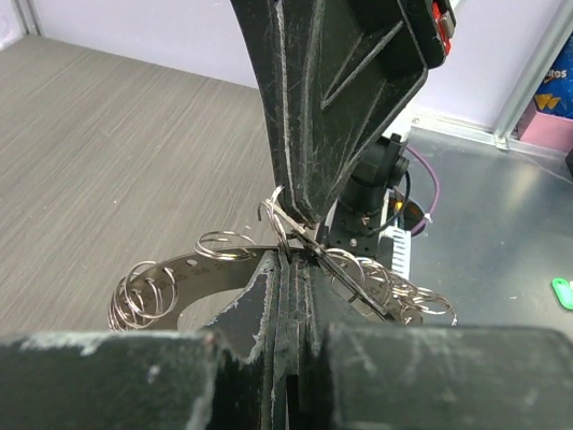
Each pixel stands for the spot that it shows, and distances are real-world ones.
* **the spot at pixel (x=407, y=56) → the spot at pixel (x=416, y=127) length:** 69.7 cm
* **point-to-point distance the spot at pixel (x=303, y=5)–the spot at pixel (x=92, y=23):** 90.3 cm
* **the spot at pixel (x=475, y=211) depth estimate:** 67.3 cm
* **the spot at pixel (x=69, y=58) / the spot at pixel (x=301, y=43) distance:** 88.4 cm
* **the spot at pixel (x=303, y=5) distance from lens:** 12.9 cm
